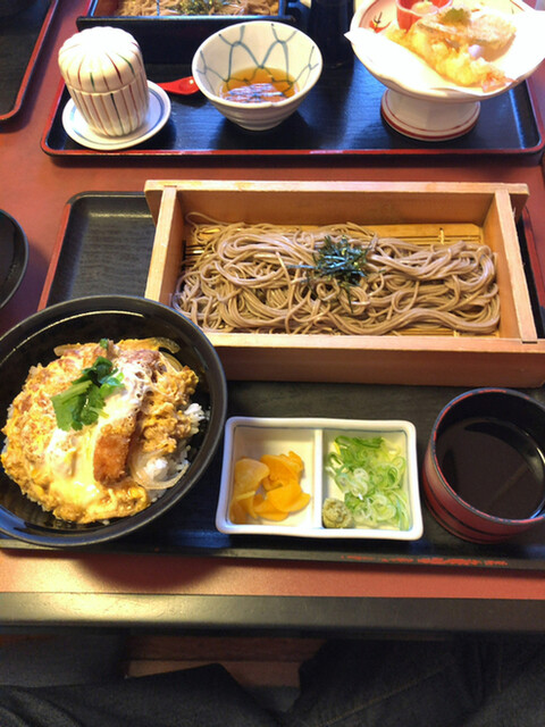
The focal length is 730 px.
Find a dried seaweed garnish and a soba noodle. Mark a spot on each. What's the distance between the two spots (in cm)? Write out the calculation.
Dried seaweed garnish: at (338, 264), depth ≈ 54.5 cm
Soba noodle: at (323, 304), depth ≈ 54.3 cm
Offset in the image plane ≈ 3.3 cm
Depth offset = 54.5 − 54.3 = 0.2 cm
Distance = √(offset in the image plane² + depth offset²) = √(3.3² + 0.2²) = 3.3 cm
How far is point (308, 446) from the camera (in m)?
0.503
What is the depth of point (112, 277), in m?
0.579
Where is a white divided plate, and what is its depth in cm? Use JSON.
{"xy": [313, 471], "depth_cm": 48.8}
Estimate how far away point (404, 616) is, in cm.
45.2
